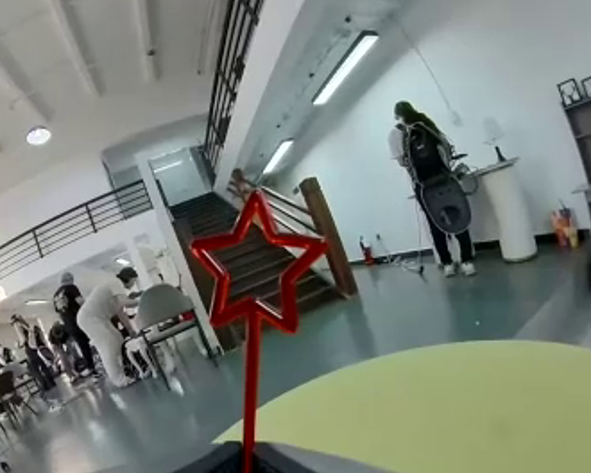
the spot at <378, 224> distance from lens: 12.6 feet.
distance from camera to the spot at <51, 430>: 4.6 feet.
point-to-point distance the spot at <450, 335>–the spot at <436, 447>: 4.3 feet.
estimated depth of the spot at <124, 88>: 19.8 feet.
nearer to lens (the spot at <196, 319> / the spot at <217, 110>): The spot at <196, 319>.
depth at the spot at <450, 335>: 4.2 feet.
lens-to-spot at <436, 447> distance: 0.6 feet.
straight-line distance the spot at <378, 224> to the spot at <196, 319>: 9.3 feet.
